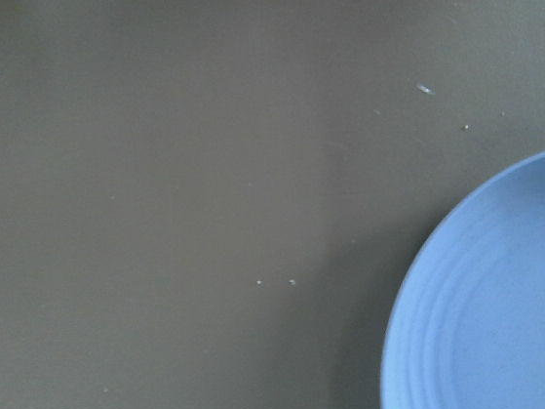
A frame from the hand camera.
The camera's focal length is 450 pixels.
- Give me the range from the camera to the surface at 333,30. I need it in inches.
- roughly 9.6in
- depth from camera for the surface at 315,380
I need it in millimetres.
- roughly 240mm
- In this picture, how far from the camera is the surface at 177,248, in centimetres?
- roughly 23.9cm
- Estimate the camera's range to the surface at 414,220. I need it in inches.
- roughly 9.6in
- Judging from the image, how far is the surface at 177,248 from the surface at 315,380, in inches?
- roughly 4.0in
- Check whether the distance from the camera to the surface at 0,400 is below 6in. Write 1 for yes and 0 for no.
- 0
